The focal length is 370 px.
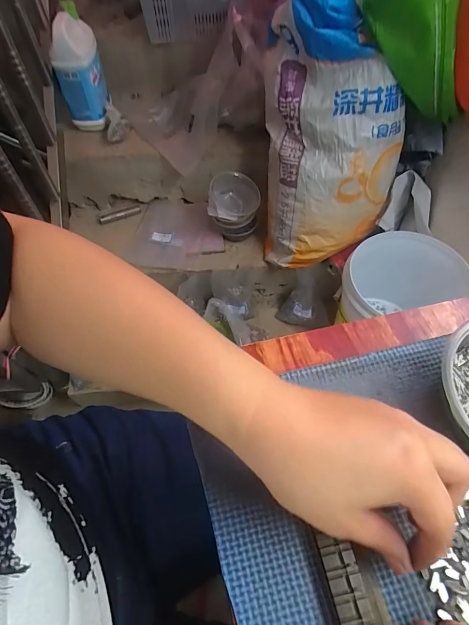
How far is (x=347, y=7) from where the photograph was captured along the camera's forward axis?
2.063 ft

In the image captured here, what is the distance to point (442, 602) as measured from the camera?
0.208m

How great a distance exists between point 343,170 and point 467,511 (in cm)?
70.3

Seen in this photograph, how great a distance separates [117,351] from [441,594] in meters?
0.239

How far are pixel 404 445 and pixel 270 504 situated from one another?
0.102 metres

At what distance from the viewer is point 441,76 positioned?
663 millimetres

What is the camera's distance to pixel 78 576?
25.7 cm

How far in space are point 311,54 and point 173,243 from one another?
0.549m

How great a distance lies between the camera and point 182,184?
1.071 m

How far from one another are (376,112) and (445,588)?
2.497 ft

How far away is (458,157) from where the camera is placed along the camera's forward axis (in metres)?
0.851

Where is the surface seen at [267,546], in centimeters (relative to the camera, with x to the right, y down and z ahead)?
(2.0, 14.2, 22.2)

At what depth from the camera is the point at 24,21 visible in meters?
0.798

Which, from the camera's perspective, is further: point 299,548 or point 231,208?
point 231,208

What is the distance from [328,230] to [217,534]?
76.6 centimetres

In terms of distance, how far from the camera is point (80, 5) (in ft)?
3.866

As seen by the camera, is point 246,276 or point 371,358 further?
point 246,276

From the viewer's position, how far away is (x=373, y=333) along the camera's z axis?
1.031 feet

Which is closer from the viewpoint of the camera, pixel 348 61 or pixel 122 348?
pixel 122 348

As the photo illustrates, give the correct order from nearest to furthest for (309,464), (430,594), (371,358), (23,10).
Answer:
(309,464) < (430,594) < (371,358) < (23,10)

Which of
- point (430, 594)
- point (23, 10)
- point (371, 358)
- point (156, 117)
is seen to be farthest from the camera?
point (156, 117)

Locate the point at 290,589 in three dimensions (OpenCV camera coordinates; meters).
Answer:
(0.032, 0.159, 0.211)

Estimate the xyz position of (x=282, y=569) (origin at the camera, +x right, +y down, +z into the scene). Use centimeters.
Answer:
(2.8, 15.1, 21.6)
